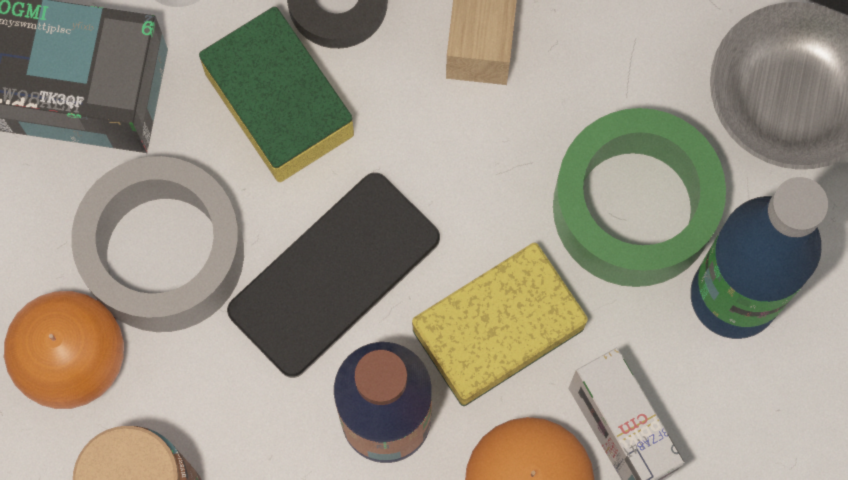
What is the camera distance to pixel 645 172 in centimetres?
130.6

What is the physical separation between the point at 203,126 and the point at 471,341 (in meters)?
0.240

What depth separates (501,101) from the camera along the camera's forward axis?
1.318 metres

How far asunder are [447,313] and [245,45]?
225 mm

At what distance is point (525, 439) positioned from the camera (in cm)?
119.1

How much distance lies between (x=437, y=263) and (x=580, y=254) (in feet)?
0.317

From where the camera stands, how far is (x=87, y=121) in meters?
1.256

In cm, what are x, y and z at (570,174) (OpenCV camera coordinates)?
(9.5, -4.3, 125.5)

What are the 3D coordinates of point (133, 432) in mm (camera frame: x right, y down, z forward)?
(-168, 111, 1118)

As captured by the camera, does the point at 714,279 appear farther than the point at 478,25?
No

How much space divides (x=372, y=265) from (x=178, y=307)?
13.4 cm

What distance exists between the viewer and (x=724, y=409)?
1.266m

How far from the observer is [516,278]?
1.254m

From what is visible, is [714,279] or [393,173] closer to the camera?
[714,279]

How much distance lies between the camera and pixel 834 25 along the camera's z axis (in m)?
1.310

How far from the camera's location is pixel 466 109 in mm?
1317
